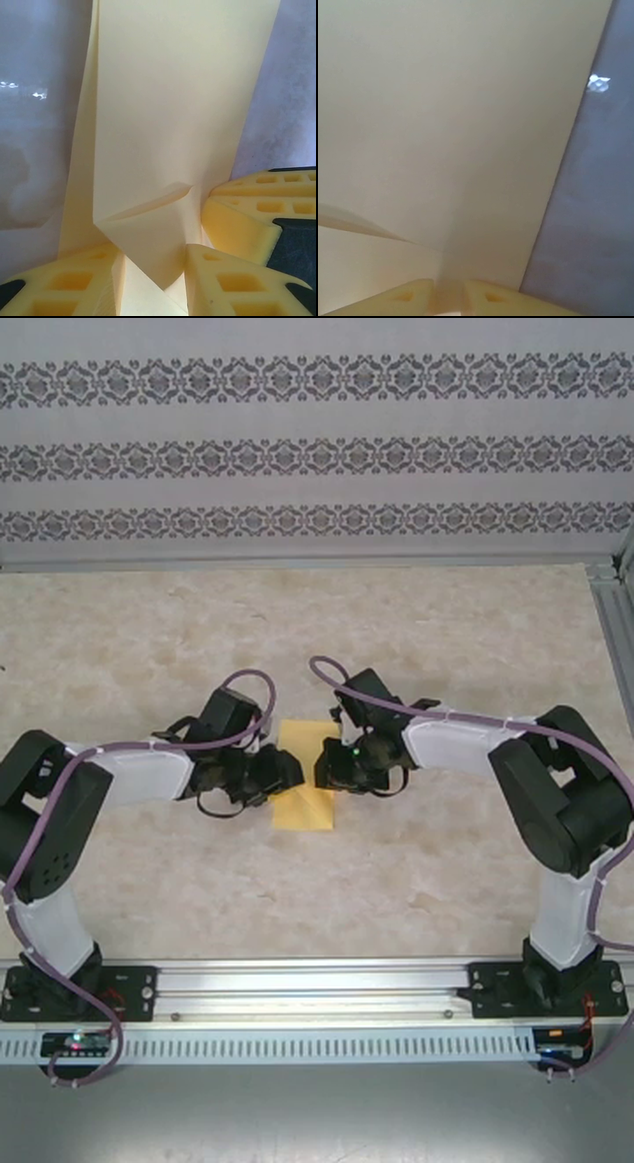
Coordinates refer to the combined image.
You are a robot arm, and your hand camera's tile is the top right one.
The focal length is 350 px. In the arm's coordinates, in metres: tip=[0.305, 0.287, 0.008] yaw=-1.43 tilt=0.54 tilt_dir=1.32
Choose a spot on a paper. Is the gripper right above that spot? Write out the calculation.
Paper: at (405, 100)
Where the gripper would land: (452, 294)
Gap right in the picture ≈ -0.010 m
Gap up in the picture ≈ 0.052 m
Picture right, in the arm's axes = (cos(yaw), sin(yaw)) = (cos(-1.43), sin(-1.43)) = (0.140, -0.990)
Picture up, in the arm's axes = (-sin(yaw), cos(yaw)) = (0.990, 0.140)
Move = gap right * picture right + gap up * picture up = -0.010 * (0.140, -0.990) + 0.052 * (0.990, 0.140) = (0.050, 0.017) m
New position = tip + move = (0.305, 0.287) + (0.050, 0.017) = (0.355, 0.304) m
Length of the move = sqrt(0.050^2 + 0.017^2) = 0.053 m
Lined up (within 0.02 m)? 0.053 >= 0.02, so no
